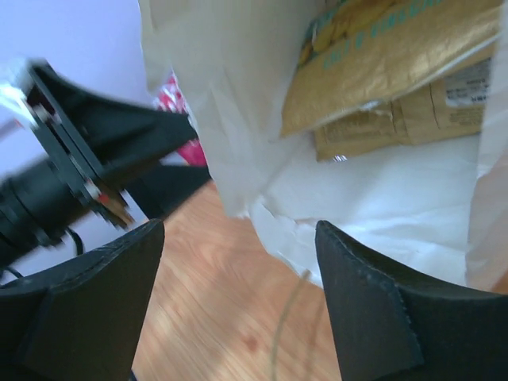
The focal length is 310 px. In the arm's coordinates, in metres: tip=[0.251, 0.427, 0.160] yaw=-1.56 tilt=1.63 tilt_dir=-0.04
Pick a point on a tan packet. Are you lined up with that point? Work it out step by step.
Tan packet: at (371, 51)
Spot straight below the gripper: (366, 319)
Offset right in the picture ≈ 0.090 m
Offset up in the picture ≈ 0.110 m
Picture right, in the arm's axes = (cos(yaw), sin(yaw)) = (cos(-1.56), sin(-1.56)) = (0.011, -1.000)
Picture up, in the arm's axes = (-sin(yaw), cos(yaw)) = (1.000, 0.011)
Move = offset right * picture right + offset up * picture up = 0.090 * (0.011, -1.000) + 0.110 * (1.000, 0.011) = (0.111, -0.089) m
Goal = tip + move = (0.251, 0.427) + (0.111, -0.089) = (0.362, 0.338) m
Length of the move = sqrt(0.111^2 + (-0.089)^2) = 0.142 m
Lined up (within 0.02 m)? 0.142 >= 0.02, so no
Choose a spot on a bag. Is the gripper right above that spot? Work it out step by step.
Bag: at (401, 198)
Spot straight below the gripper: (366, 319)
Offset right in the picture ≈ 0.056 m
Offset up in the picture ≈ 0.086 m
Picture right, in the arm's axes = (cos(yaw), sin(yaw)) = (cos(-1.56), sin(-1.56)) = (0.011, -1.000)
Picture up, in the arm's axes = (-sin(yaw), cos(yaw)) = (1.000, 0.011)
Move = offset right * picture right + offset up * picture up = 0.056 * (0.011, -1.000) + 0.086 * (1.000, 0.011) = (0.087, -0.055) m
Goal = tip + move = (0.251, 0.427) + (0.087, -0.055) = (0.338, 0.372) m
Length of the move = sqrt(0.087^2 + (-0.055)^2) = 0.103 m
Lined up (within 0.02 m)? 0.103 >= 0.02, so no
